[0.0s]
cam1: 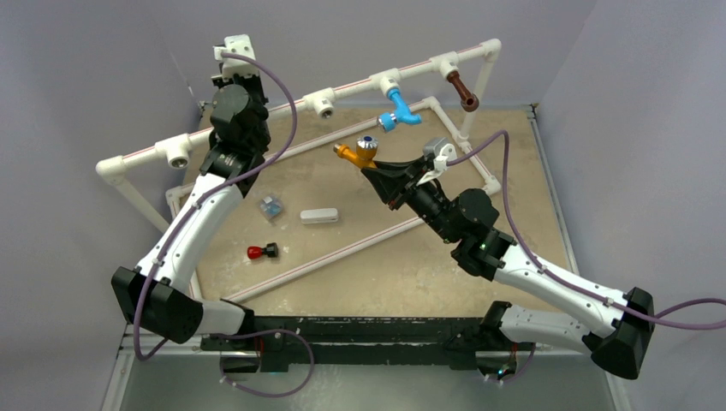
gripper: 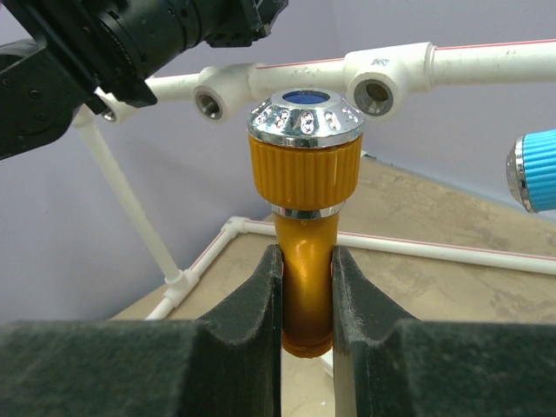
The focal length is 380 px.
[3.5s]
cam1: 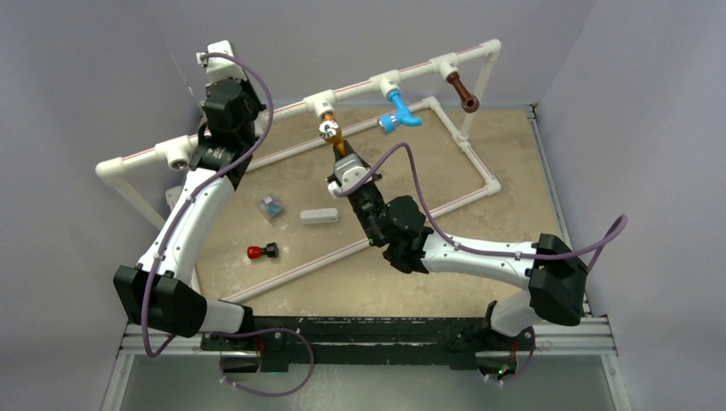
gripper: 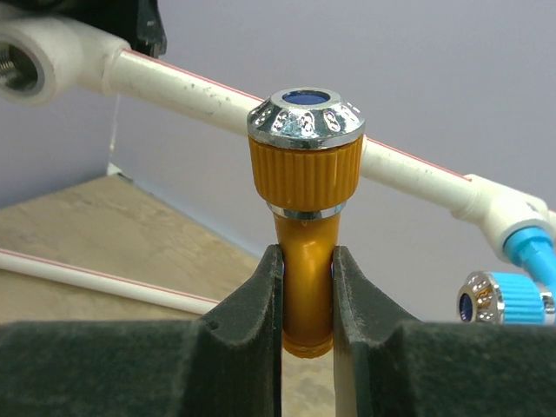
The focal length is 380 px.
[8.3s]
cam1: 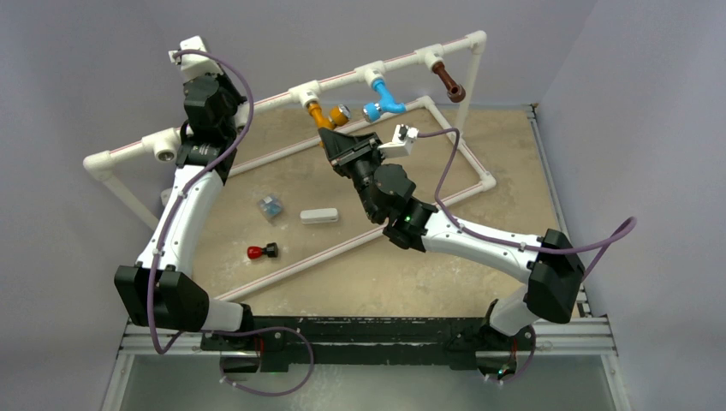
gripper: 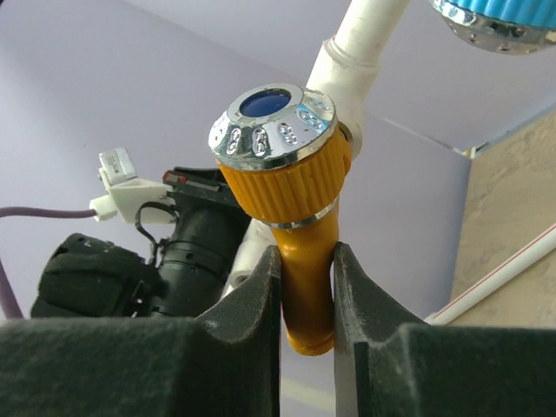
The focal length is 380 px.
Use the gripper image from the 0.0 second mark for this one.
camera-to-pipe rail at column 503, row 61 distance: 0.22 metres
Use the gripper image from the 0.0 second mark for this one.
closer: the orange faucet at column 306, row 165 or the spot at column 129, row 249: The orange faucet at column 306, row 165
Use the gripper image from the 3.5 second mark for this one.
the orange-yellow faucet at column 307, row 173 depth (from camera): 0.11 metres
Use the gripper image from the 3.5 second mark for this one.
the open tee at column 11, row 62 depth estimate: 0.19 metres
